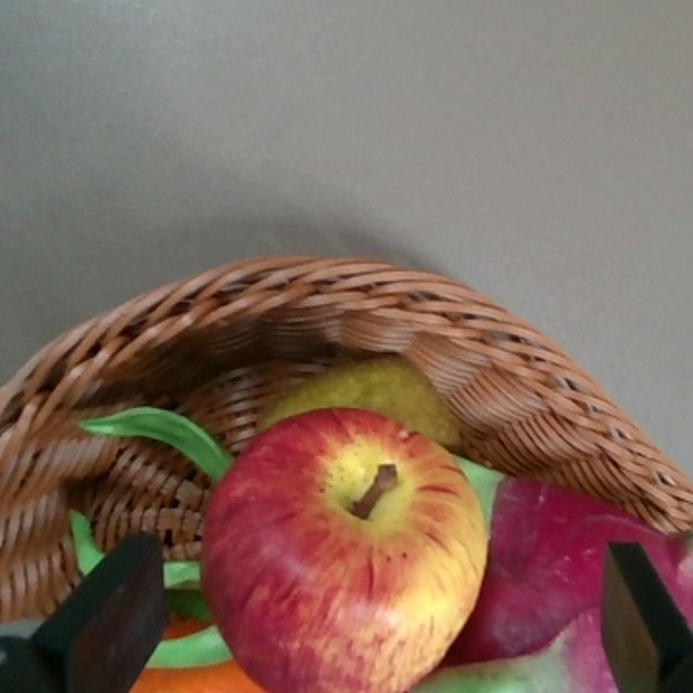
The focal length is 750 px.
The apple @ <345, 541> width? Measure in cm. 6.7 cm
